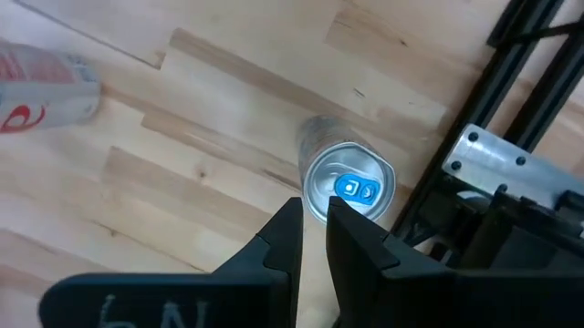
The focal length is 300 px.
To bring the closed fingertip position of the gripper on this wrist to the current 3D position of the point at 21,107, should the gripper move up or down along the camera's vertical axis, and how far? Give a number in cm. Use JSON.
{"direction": "up", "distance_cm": 5.6}

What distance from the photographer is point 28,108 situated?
0.200 m

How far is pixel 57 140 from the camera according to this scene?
0.962 ft

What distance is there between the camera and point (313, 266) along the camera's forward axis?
1.092 ft

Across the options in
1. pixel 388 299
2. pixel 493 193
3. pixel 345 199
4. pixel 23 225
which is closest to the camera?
pixel 388 299

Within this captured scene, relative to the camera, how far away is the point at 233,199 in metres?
0.312

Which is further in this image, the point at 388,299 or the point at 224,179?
the point at 224,179

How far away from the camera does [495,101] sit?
0.884 feet

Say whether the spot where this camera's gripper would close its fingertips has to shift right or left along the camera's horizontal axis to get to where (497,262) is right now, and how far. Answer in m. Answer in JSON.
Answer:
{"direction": "right", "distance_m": 0.113}

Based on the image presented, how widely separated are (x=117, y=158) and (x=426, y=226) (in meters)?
0.321

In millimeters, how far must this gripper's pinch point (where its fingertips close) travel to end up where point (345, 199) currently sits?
70

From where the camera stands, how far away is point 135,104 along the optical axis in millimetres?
287

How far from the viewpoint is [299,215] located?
9.2 cm

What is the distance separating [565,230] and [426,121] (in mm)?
162

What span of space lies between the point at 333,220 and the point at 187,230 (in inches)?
10.27

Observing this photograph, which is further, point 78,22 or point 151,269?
point 151,269

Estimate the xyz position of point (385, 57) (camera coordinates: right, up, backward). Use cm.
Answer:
(9.1, 10.1, -28.2)

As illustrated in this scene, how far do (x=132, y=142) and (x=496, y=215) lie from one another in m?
0.314

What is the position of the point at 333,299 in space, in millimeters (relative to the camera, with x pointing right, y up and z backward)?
(50, -158, -344)

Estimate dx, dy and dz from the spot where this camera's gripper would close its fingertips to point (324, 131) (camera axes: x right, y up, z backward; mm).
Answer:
(17, 44, -128)

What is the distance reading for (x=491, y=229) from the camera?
19.1cm

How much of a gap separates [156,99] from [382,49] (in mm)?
222

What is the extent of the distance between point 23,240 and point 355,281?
391 millimetres

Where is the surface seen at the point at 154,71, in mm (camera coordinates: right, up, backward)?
(-129, 87, -281)

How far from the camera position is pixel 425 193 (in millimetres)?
297

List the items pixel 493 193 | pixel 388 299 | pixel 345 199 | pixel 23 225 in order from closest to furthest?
pixel 388 299 → pixel 345 199 → pixel 493 193 → pixel 23 225

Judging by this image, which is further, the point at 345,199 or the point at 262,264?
the point at 345,199
